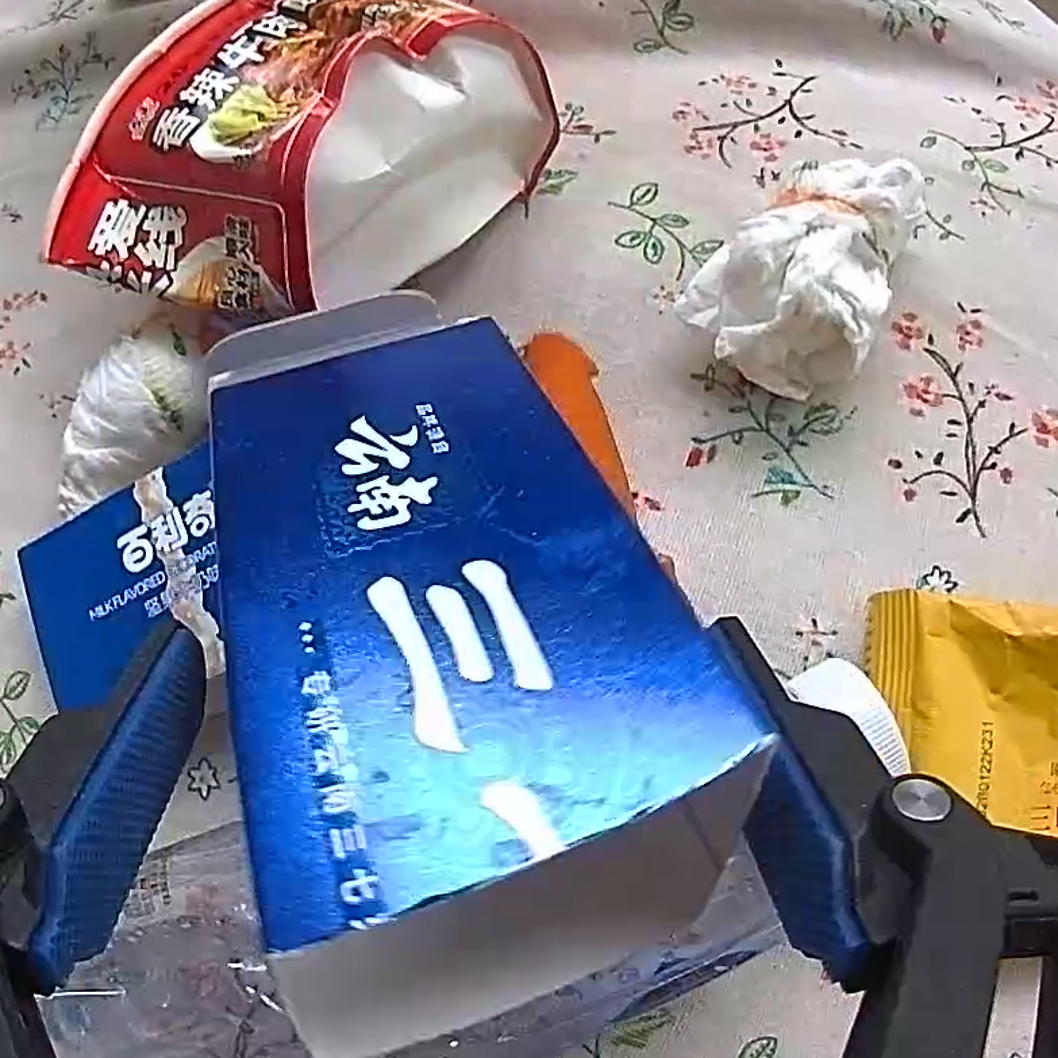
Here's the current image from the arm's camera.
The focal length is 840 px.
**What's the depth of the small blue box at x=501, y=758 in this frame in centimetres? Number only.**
8.2

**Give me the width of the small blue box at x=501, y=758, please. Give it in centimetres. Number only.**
5.4

